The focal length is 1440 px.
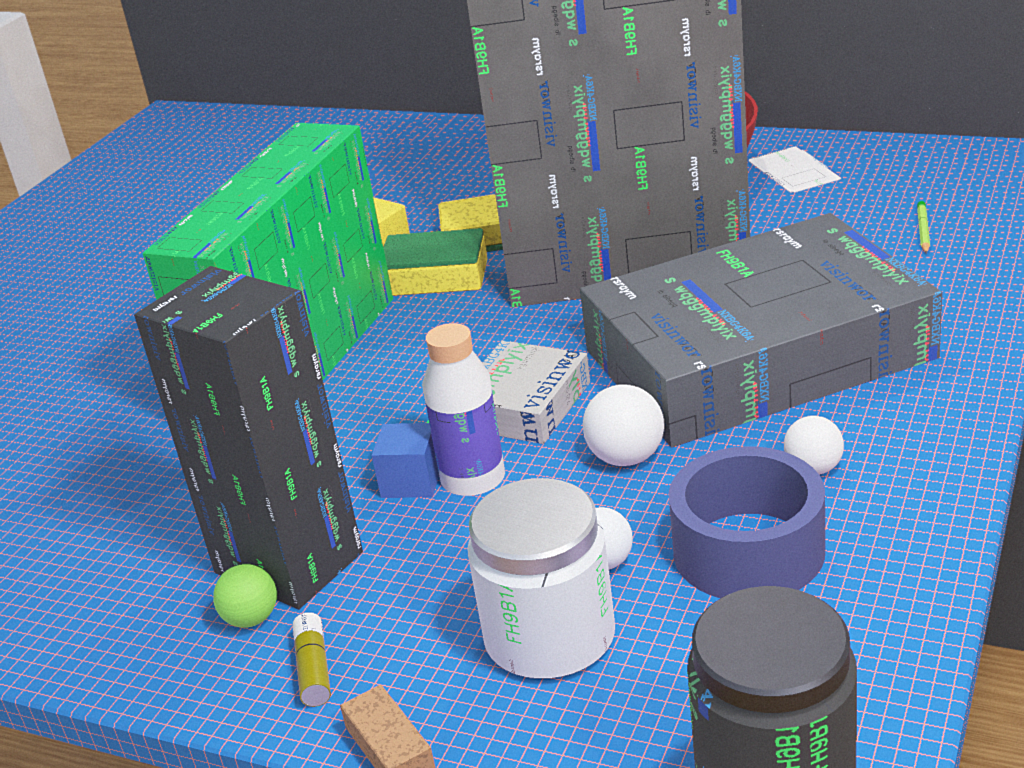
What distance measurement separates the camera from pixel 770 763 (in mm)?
677

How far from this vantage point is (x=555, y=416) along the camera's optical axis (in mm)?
1059

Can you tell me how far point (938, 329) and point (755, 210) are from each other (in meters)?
0.293

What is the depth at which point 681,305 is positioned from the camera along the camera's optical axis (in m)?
1.075

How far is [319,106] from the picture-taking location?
5.459 feet

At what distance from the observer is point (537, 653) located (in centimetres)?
83.2

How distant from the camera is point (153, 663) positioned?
2.967ft

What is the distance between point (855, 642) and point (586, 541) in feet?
0.573

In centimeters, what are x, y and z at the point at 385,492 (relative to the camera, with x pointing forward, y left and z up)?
(101.6, 8.9, -7.7)

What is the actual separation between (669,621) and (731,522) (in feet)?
0.333

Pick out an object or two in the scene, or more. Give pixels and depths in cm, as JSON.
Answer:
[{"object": "pencil", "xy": [923, 226], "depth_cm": 123.5}, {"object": "jar", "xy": [541, 578], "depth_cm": 80.5}]

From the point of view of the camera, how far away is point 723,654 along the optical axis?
680 millimetres

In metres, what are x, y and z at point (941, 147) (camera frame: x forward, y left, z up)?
(1.374, -0.411, 0.226)

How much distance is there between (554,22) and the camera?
1.087m

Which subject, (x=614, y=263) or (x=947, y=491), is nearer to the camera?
(x=947, y=491)

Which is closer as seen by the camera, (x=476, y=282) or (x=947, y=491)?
(x=947, y=491)

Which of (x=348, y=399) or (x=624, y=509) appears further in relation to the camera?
(x=348, y=399)

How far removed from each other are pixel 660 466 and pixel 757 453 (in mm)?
98
